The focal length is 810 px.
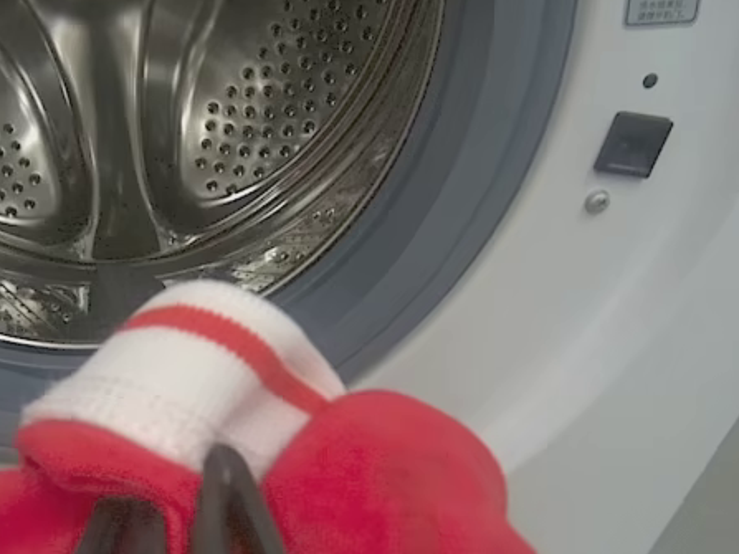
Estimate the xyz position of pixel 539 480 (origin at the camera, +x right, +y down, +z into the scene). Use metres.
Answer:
(0.076, 0.093, 0.378)

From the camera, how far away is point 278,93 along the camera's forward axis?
0.646 m

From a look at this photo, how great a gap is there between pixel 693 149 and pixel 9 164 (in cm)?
48.9

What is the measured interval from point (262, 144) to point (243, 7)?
10.3 centimetres

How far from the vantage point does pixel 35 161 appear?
62.2 cm

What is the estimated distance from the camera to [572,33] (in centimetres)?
30.8

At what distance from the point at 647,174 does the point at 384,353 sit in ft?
0.382

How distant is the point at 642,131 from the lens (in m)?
0.328

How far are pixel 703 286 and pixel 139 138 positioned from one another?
0.436m

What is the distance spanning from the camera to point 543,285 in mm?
350

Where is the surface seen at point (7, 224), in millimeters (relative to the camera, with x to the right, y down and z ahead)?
(-296, -47, 638)

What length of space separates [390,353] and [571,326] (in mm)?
75

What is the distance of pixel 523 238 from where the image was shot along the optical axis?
1.112ft

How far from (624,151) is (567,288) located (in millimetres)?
57

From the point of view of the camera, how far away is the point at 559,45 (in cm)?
30.3

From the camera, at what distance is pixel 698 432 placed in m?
0.387

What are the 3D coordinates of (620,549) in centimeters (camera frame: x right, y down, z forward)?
(12.3, 13.6, 41.7)

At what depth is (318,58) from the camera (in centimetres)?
64.1
